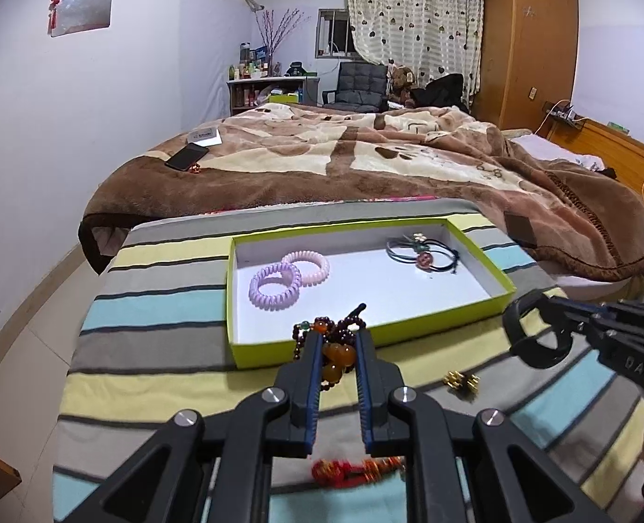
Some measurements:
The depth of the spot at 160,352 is 22cm.
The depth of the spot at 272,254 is 33cm.
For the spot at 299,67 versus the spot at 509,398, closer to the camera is the spot at 509,398.
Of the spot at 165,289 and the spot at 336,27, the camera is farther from the spot at 336,27.
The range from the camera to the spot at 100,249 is 73cm.
